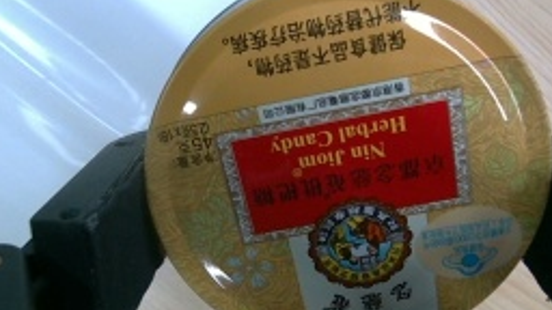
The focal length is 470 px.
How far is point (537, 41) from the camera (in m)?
0.263
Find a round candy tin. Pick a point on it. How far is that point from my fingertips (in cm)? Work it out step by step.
Where the fingertips would meet: at (336, 158), depth ≈ 11.2 cm
Round candy tin: at (348, 162), depth ≈ 7.7 cm
Ahead = object depth − fingertip depth = 7.7 − 11.2 = -3.5 cm
Right of the fingertips ≈ -0.1 cm
Down from the fingertips ≈ -0.1 cm
Straight-line distance = √(ahead² + right² + down²) = √((-3.5)² + (-0.1)² + (-0.1)²) = 3.5 cm
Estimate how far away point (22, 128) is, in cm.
24.8
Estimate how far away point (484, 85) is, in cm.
7.5
